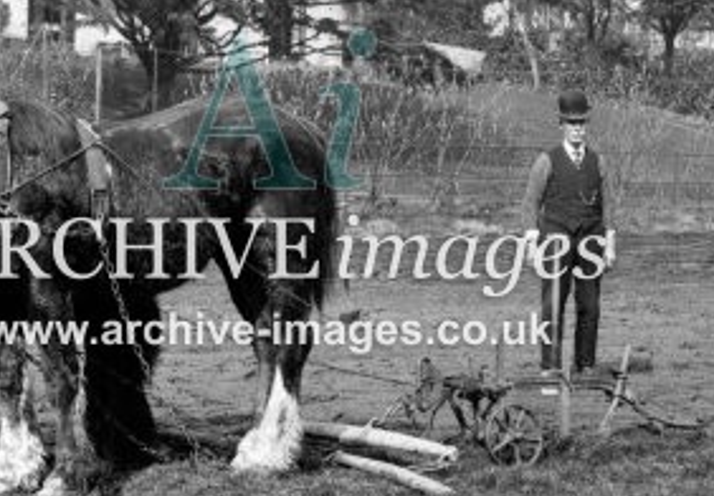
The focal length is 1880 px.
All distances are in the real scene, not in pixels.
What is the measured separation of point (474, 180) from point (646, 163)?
2.85m

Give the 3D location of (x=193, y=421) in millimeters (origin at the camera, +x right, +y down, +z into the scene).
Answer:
(-930, 987, 10691)

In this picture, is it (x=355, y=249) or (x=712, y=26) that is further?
(x=712, y=26)

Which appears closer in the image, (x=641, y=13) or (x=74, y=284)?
(x=74, y=284)

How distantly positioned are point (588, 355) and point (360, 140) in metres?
14.8

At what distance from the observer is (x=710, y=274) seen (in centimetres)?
2087

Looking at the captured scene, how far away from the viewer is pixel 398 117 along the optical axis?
86.4ft

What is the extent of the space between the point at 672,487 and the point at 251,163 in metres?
2.63

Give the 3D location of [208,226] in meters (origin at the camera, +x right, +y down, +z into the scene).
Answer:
(-0.75, -0.11, 9.50)

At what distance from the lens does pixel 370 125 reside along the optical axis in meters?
26.0

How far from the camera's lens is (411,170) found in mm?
25939

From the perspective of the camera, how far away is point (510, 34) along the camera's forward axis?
3446 cm

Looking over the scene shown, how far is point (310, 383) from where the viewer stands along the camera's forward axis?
41.0 ft

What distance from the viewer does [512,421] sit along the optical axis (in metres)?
9.64

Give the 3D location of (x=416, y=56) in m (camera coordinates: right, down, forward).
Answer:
(0.90, -2.91, 28.58)

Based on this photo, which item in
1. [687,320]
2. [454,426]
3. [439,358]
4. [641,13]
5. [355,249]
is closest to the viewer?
[454,426]

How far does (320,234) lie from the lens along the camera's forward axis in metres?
9.94

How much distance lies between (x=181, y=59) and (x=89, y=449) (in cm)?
1571

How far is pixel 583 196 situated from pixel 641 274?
32.2ft

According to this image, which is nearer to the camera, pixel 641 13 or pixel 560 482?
pixel 560 482

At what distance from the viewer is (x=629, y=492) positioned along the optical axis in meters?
8.96

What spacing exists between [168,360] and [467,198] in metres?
12.9

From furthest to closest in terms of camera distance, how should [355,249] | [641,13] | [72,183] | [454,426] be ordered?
[641,13], [355,249], [454,426], [72,183]
